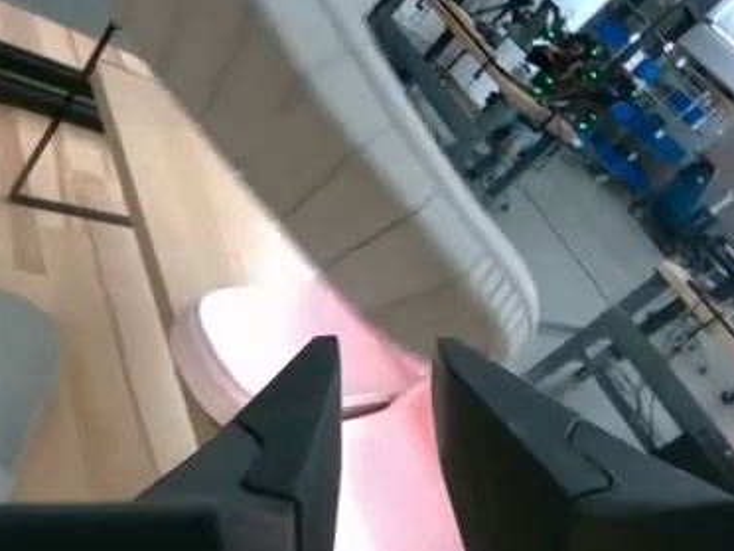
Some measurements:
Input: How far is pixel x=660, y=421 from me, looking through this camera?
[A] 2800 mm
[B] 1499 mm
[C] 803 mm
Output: [A]
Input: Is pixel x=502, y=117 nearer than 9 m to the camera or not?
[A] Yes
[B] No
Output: [A]
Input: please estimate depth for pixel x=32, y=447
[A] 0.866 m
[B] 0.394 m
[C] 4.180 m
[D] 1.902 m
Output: [B]
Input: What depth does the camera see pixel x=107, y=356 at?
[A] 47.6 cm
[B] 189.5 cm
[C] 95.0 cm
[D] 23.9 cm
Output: [A]
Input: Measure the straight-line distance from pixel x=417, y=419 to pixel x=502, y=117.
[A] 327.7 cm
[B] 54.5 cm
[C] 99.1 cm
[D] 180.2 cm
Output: [A]
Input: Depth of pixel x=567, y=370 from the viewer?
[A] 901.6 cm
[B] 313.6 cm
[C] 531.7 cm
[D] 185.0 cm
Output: [B]
